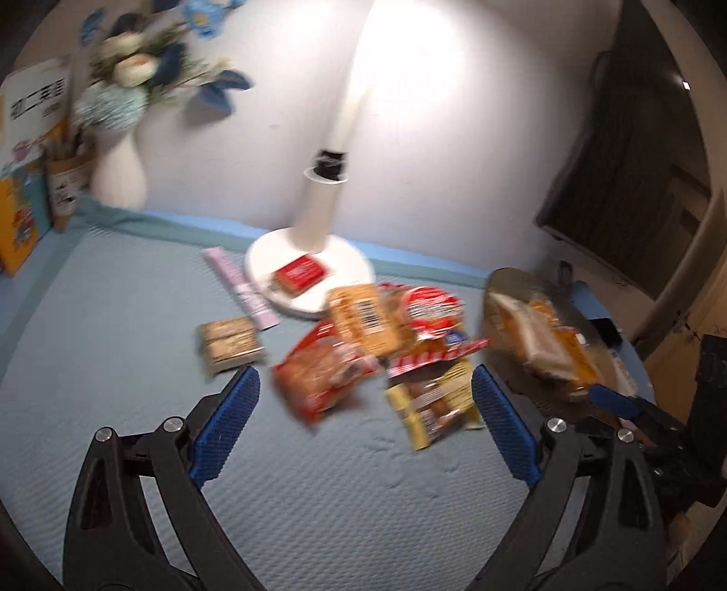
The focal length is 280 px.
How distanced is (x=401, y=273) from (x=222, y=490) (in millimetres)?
344

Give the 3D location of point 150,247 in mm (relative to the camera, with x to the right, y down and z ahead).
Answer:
(-267, -55, 274)

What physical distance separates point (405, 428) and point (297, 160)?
350 mm

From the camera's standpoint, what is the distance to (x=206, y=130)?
289 millimetres

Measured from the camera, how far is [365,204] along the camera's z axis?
1.343ft

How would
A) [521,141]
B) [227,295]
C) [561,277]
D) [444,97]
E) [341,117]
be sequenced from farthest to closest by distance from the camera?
1. [561,277]
2. [521,141]
3. [444,97]
4. [227,295]
5. [341,117]

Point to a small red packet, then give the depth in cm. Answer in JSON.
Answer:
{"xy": [300, 273], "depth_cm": 29.4}

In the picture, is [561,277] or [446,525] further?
[561,277]

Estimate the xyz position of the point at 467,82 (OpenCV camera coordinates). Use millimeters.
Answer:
(145, -291, 291)

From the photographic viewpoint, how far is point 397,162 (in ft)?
1.213

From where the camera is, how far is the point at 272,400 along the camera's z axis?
0.210 m

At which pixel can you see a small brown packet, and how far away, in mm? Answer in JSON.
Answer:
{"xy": [230, 343], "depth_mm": 215}

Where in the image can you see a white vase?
(118, 177)

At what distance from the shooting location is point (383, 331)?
0.850ft

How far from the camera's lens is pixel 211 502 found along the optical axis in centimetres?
13.1

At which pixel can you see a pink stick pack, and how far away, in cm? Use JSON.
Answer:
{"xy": [241, 287], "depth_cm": 27.7}

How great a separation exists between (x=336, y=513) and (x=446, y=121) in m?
0.460

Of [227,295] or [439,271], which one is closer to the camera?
[227,295]

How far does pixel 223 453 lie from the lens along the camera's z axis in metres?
0.072

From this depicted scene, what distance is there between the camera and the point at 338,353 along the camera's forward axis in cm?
20.8

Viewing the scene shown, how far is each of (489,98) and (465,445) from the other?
0.446 m
